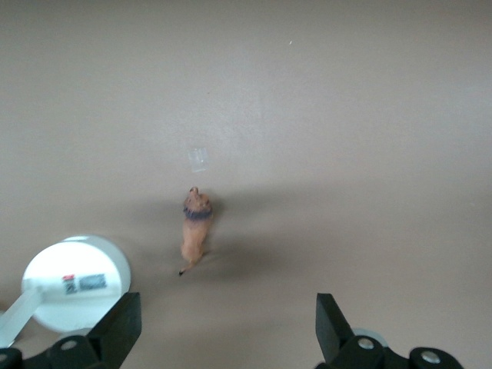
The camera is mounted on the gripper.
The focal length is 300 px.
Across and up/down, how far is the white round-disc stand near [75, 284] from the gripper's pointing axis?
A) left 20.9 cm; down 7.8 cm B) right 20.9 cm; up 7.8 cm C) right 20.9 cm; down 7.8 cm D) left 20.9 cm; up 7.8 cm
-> A)
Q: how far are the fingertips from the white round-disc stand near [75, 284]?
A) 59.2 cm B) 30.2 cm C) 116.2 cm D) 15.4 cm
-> B)
